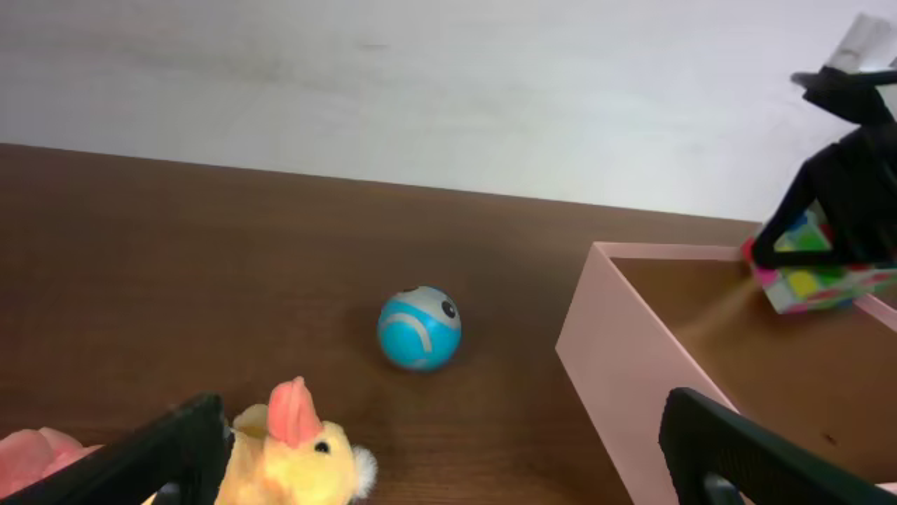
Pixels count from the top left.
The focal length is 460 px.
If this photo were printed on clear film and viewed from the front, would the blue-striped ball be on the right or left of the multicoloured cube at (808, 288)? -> Left
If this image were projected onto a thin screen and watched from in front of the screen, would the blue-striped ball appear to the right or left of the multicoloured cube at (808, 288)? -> Left
